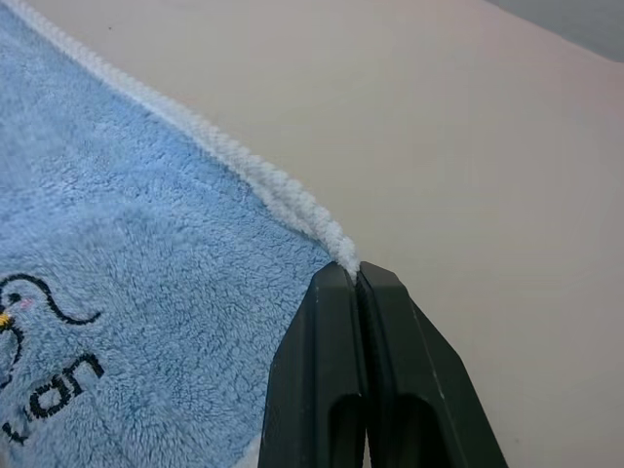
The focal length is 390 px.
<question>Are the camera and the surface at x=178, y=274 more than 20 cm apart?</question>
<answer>no</answer>
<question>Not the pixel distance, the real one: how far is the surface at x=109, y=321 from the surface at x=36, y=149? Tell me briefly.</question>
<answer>7.0 cm or so.</answer>
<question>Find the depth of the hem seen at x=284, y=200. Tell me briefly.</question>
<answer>Roughly 10.6 cm from the viewpoint.</answer>
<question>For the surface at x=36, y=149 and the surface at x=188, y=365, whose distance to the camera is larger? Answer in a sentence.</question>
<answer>It's the surface at x=36, y=149.</answer>
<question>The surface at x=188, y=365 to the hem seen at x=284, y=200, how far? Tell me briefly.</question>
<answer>Estimated: 4.9 cm.</answer>
